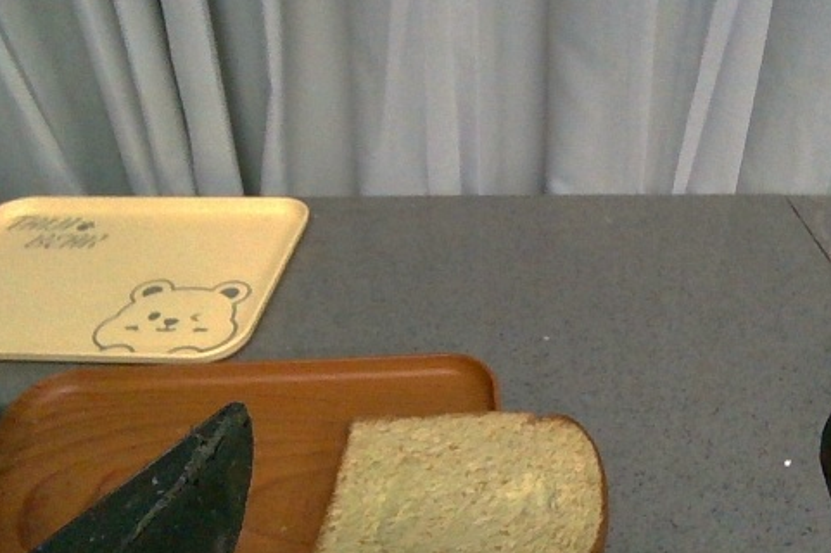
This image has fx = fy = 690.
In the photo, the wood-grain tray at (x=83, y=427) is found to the left of the gripper.
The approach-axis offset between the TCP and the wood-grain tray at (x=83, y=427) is 0.25 meters.
